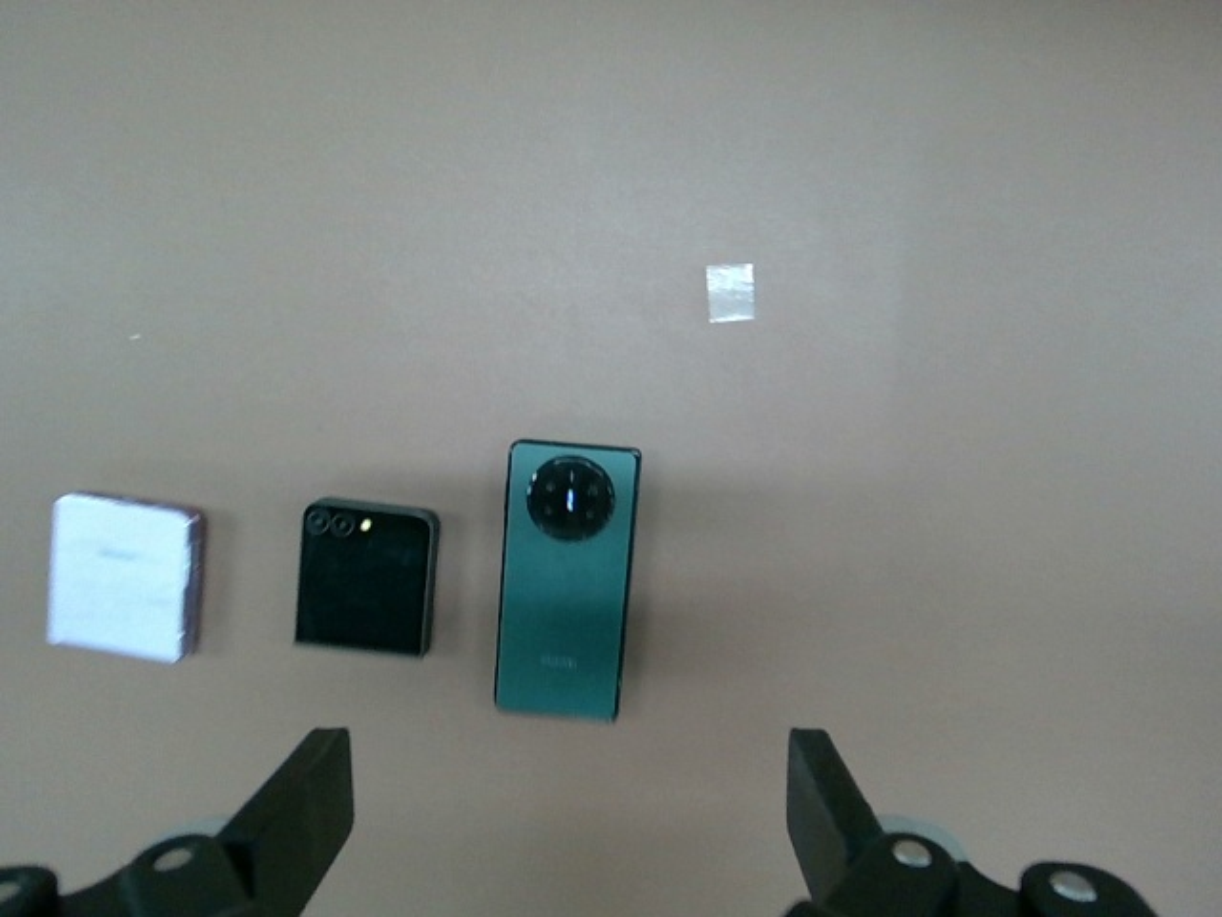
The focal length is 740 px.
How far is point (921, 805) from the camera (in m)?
0.439
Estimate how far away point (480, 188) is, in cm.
39.2
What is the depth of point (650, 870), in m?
0.445
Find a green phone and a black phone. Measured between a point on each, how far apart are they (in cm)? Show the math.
Green phone: pixel (568, 579), depth ≈ 39.9 cm
Black phone: pixel (363, 575), depth ≈ 40.9 cm
Difference across the image ≈ 11.4 cm
Depth difference = 40.9 − 39.9 = 1.0 cm
Total distance = √(difference across the image² + depth difference²) = √(11.4² + 1.0²) = 11.4 cm
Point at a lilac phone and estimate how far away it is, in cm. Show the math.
Pixel: (125, 575)
Edges: (118, 655), (130, 498)
Span in pixels = √((130 − 118)² + (655 − 498)²) = 157 px
True span ≈ 9.0 cm
Depth = focal length × true span ÷ span in pixels = 740 × 9.0 ÷ 157 = 42.4 cm
